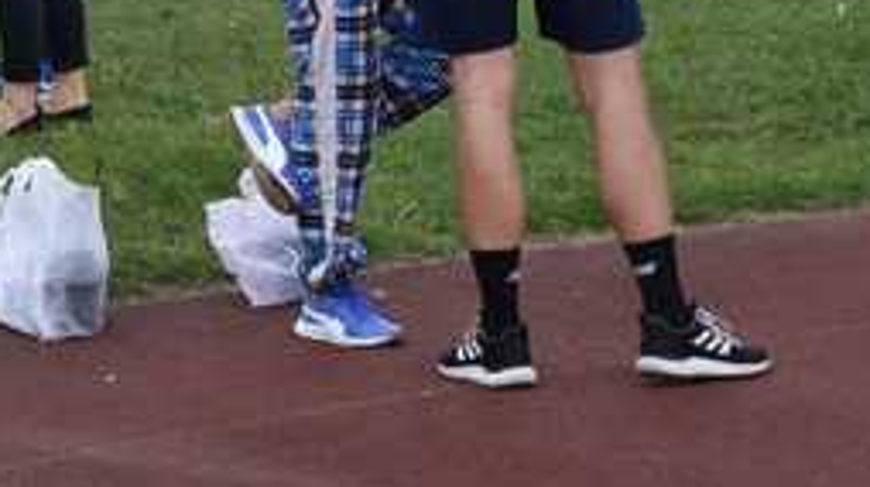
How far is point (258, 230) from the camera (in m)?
8.297
